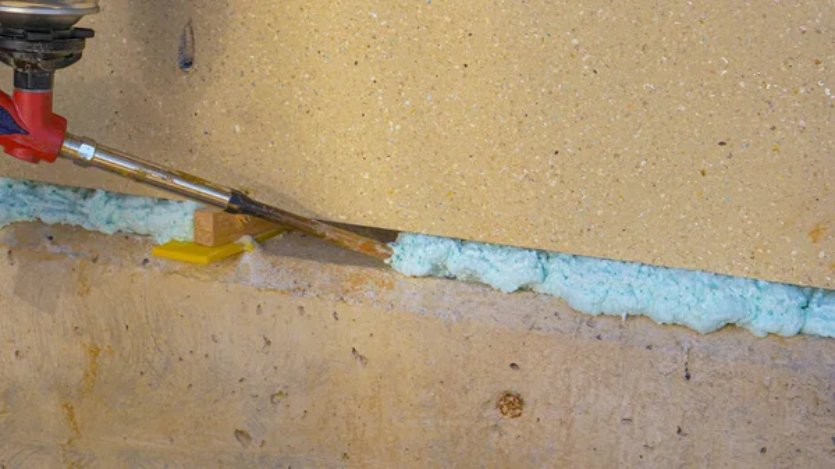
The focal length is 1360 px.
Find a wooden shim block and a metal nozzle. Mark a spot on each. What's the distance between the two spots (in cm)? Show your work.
Wooden shim block: at (226, 227), depth ≈ 80.4 cm
Metal nozzle: at (210, 195), depth ≈ 74.8 cm
Difference in the image plane ≈ 1.7 cm
Depth difference = 80.4 − 74.8 = 5.6 cm
Straight-line distance = √(difference in the image plane² + depth difference²) = √(1.7² + 5.6²) = 5.9 cm
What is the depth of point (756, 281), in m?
0.752
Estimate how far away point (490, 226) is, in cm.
76.5
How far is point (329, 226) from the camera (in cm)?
78.4
